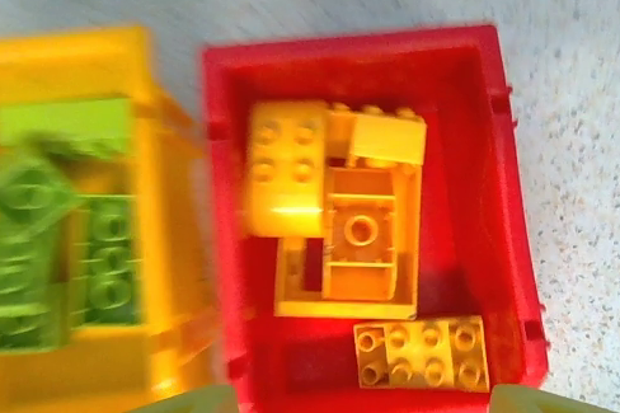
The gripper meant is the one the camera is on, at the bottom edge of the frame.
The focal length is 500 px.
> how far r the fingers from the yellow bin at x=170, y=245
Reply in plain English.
Straight-line range from the fingertips to the yellow bin at x=170, y=245: 127 millimetres.
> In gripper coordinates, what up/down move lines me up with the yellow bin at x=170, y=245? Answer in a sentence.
The up/down move of the end effector in its own frame that lines it up with the yellow bin at x=170, y=245 is 21 millimetres down.
